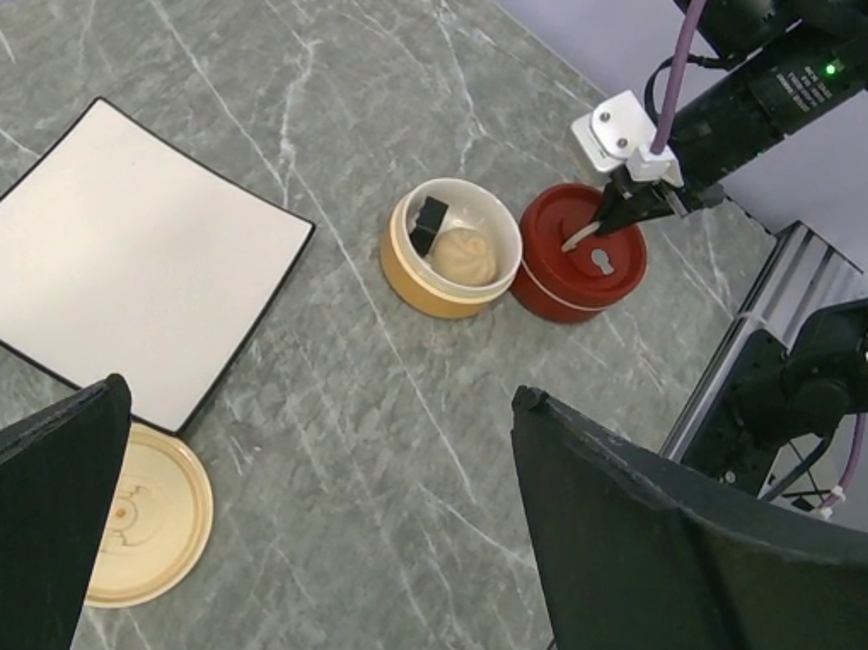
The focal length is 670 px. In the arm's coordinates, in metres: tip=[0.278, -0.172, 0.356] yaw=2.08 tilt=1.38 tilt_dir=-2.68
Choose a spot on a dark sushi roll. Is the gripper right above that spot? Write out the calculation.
Dark sushi roll: at (428, 219)
Where the gripper would land: (205, 581)
Offset right in the picture ≈ 0.147 m
Offset up in the picture ≈ 0.281 m
Picture right, in the arm's axes = (cos(yaw), sin(yaw)) = (cos(2.08), sin(2.08)) = (-0.487, 0.873)
Picture up, in the arm's axes = (-sin(yaw), cos(yaw)) = (-0.873, -0.487)
Move = offset right × picture right + offset up × picture up = 0.147 × (-0.487, 0.873) + 0.281 × (-0.873, -0.487) = (-0.317, -0.009) m
Goal = tip + move = (0.278, -0.172) + (-0.317, -0.009) = (-0.039, -0.181) m
Distance to move = √((-0.317)² + (-0.009)²) = 0.317 m
Lined up (within 0.02 m)? 0.317 ≥ 0.02, so no
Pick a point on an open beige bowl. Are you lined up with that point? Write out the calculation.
Open beige bowl: at (403, 268)
Where the gripper would land: (205, 581)
Offset right in the picture ≈ 0.129 m
Offset up in the picture ≈ 0.239 m
Picture right, in the arm's axes = (cos(yaw), sin(yaw)) = (cos(2.08), sin(2.08)) = (-0.487, 0.873)
Picture up, in the arm's axes = (-sin(yaw), cos(yaw)) = (-0.873, -0.487)
Move = offset right × picture right + offset up × picture up = 0.129 × (-0.487, 0.873) + 0.239 × (-0.873, -0.487) = (-0.271, -0.004) m
Goal = tip + move = (0.278, -0.172) + (-0.271, -0.004) = (0.007, -0.176) m
Distance to move = √((-0.271)² + (-0.004)²) = 0.271 m
Lined up (within 0.02 m)? 0.271 ≥ 0.02, so no
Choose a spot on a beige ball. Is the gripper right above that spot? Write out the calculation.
Beige ball: at (462, 256)
Where the gripper would land: (205, 581)
Offset right in the picture ≈ 0.180 m
Offset up in the picture ≈ 0.257 m
Picture right, in the arm's axes = (cos(yaw), sin(yaw)) = (cos(2.08), sin(2.08)) = (-0.487, 0.873)
Picture up, in the arm's axes = (-sin(yaw), cos(yaw)) = (-0.873, -0.487)
Move = offset right × picture right + offset up × picture up = 0.180 × (-0.487, 0.873) + 0.257 × (-0.873, -0.487) = (-0.312, 0.032) m
Goal = tip + move = (0.278, -0.172) + (-0.312, 0.032) = (-0.034, -0.140) m
Distance to move = √((-0.312)² + 0.032²) = 0.314 m
Lined up (within 0.02 m)? 0.314 ≥ 0.02, so no
